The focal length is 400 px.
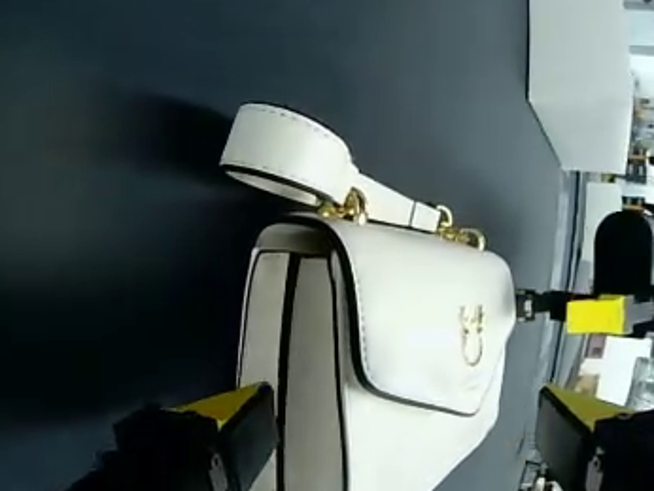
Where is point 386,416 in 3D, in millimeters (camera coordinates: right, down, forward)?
(22, 68, 148)

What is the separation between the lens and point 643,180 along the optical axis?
13.347 feet

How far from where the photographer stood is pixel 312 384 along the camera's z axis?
0.136 m

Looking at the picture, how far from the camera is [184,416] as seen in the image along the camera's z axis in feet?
0.272

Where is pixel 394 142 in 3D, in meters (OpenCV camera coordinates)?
(0.039, -0.062, 0.233)

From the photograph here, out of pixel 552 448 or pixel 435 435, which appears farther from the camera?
pixel 435 435

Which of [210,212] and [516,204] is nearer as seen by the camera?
[210,212]

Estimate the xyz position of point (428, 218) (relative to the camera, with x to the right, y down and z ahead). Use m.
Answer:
(0.069, -0.019, 0.267)

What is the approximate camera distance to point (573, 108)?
0.445m

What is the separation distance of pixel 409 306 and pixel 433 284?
0.025 meters

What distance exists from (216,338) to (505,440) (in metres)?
0.617

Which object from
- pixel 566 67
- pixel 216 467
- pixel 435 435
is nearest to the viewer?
pixel 216 467

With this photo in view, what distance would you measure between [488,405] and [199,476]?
0.852ft

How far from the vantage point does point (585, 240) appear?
4.481 ft

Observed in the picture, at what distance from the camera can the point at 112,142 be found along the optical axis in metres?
0.112

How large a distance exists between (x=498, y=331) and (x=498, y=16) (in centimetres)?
35.0

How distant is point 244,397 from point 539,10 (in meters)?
0.635

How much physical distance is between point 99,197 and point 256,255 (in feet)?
0.218

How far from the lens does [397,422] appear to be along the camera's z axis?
15.5cm

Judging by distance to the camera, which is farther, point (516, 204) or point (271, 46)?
point (516, 204)

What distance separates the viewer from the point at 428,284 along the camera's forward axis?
6.71 inches

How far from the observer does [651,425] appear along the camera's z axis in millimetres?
62

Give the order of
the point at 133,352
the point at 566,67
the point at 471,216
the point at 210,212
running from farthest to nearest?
the point at 566,67 → the point at 471,216 → the point at 210,212 → the point at 133,352
